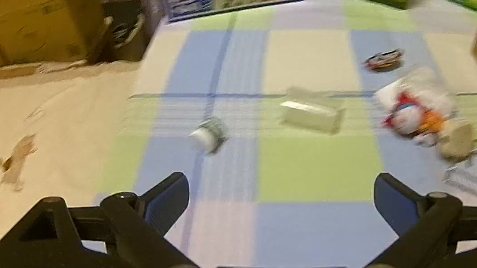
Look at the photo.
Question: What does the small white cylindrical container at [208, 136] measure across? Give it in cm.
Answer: 3.7 cm

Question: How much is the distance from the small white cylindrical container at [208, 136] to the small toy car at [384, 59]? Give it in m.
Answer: 0.288 m

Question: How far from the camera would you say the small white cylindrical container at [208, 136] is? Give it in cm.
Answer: 38.3 cm

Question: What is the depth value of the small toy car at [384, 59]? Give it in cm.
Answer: 49.7 cm

